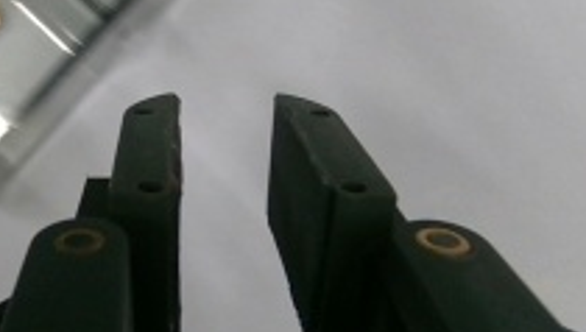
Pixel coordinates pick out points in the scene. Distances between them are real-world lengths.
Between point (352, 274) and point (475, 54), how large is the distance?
0.316 feet

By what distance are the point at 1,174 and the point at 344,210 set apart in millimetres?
105

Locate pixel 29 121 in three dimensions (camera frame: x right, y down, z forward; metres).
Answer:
(-0.066, -0.011, 0.143)

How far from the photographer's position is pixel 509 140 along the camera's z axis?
162 mm

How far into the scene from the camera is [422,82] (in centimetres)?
15.6

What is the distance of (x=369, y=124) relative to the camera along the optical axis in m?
0.156

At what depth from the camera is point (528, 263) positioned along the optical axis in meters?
0.168

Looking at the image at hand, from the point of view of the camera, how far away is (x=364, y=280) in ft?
0.257

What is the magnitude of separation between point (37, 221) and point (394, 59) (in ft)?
0.323

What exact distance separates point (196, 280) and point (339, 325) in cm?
8.4

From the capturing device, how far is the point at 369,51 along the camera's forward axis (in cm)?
15.3

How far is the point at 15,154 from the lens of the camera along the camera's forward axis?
144 mm

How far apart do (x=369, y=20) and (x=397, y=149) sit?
32 mm

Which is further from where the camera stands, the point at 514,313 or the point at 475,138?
the point at 475,138

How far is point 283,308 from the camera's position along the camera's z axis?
0.530ft

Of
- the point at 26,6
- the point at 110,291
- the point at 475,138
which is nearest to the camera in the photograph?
the point at 110,291

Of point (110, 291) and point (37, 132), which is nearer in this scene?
point (110, 291)

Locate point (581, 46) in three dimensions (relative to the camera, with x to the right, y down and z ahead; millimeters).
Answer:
(68, -29, 160)

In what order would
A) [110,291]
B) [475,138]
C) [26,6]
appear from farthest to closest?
[475,138] > [26,6] > [110,291]

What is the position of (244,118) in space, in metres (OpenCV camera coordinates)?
(-0.012, -0.012, 0.151)

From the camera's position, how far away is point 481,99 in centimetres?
15.9
